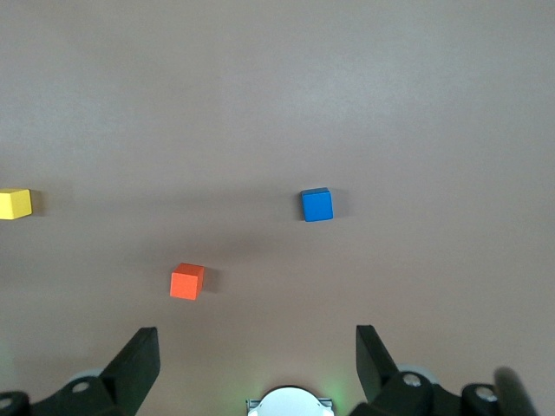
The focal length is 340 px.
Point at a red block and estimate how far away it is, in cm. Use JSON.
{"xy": [187, 276], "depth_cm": 62.5}
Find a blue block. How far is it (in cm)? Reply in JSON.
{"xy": [316, 199], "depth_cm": 58.2}
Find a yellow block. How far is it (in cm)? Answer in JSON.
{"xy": [14, 199], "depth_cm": 61.0}
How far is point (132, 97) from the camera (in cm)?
60.5
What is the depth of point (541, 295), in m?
0.653
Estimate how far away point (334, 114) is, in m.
0.598
